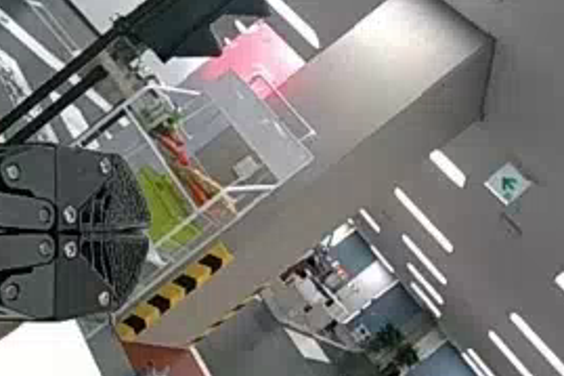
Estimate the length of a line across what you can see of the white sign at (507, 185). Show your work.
Physical size ≈ 23.8 cm
Edges: (496, 196), (520, 173)
Size in pixels = √((520 − 496)² + (196 − 173)²) = 33 px
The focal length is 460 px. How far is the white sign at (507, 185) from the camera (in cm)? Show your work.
Depth = focal length × physical size / size in pixels = 460 × 23.8 / 33 = 331.8 cm
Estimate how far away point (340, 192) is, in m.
2.858
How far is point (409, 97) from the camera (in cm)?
255.2
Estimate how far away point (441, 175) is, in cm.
490.9
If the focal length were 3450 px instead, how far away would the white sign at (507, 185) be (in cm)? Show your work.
Depth = focal length × physical size / size in pixels = 3450 × 23.8 / 33 = 2488.2 cm
